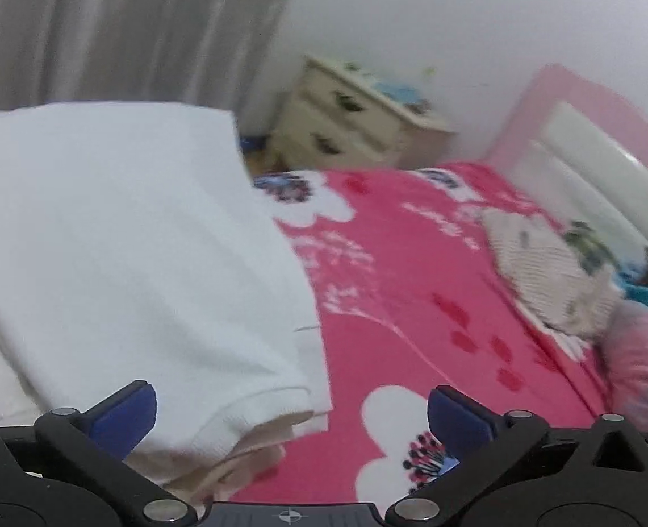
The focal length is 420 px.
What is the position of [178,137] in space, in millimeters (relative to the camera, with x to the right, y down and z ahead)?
(-108, -96, 299)

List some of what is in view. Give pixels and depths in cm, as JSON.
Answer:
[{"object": "crumpled beige knit", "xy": [552, 272], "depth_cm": 82.4}, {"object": "pink headboard", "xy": [620, 153], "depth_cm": 115.5}]

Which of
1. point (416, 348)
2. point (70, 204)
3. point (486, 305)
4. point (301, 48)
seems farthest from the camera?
point (301, 48)

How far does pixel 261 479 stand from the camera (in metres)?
0.289

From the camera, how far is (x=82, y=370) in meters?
0.169

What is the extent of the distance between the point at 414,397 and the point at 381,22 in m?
1.588

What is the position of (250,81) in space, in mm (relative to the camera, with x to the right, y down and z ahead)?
(-258, -664, 1444)

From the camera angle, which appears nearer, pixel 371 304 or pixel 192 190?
pixel 192 190

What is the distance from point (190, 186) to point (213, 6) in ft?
3.696

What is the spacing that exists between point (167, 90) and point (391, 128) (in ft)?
2.407

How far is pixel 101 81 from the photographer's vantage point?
3.476 ft

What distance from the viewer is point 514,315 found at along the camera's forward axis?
695mm

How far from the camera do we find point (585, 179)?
1237mm

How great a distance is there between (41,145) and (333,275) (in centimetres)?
36.8

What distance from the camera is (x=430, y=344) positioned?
516 millimetres

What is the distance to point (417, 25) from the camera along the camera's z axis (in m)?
1.508

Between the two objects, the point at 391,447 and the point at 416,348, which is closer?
the point at 391,447

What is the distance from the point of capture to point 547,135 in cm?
130.5
